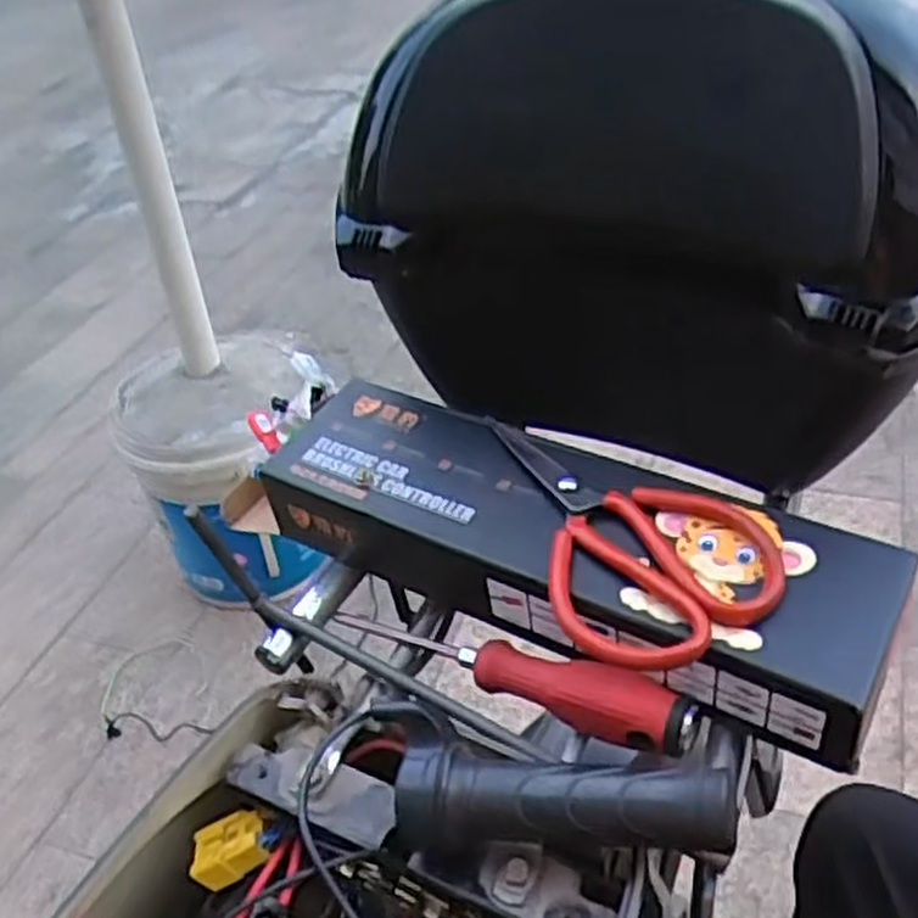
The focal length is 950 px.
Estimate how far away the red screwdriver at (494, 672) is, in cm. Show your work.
Edges: (333, 620), (694, 727)
Real size parallel to the image plane ≈ 19.2 cm
Apparent size = √((694 - 333)² + (727 - 620)²) = 377 px
Depth = focal length · real size / apparent size = 950 · 19.2 / 377 = 48.4 cm
